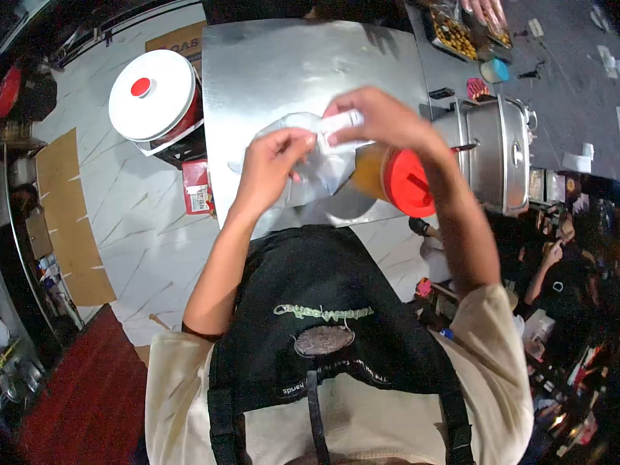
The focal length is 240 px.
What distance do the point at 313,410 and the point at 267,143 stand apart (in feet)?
0.989

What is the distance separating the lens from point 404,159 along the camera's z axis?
0.401m

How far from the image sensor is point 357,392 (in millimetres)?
157

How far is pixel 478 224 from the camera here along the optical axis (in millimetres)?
253

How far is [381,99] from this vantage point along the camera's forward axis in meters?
0.245

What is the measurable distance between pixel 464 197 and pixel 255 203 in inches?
10.63

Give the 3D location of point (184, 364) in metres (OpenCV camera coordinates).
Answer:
(-0.162, 0.173, 0.243)

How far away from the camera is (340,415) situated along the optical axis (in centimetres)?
13.2

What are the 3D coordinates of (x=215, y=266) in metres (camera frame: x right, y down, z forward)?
(-0.130, 0.048, 0.308)

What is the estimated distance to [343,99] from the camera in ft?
0.886

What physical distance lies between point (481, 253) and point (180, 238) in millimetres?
1461

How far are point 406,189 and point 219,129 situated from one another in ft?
1.522

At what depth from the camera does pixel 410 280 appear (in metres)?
1.859

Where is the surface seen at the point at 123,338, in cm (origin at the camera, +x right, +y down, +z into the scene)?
(-137.8, 79.6, 123.6)

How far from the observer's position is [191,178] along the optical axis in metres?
0.998

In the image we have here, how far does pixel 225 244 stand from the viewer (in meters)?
0.304

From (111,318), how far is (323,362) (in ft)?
6.178
